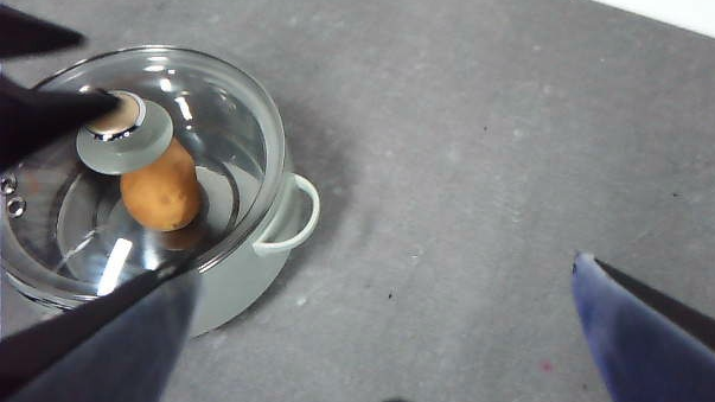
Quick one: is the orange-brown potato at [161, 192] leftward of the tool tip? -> yes
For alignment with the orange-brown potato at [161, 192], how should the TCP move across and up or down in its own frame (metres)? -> left: 0.194m, then down: 0.119m
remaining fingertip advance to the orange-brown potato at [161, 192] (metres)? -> 0.305m
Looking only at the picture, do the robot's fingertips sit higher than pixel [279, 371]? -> yes
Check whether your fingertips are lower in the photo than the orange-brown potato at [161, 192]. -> yes
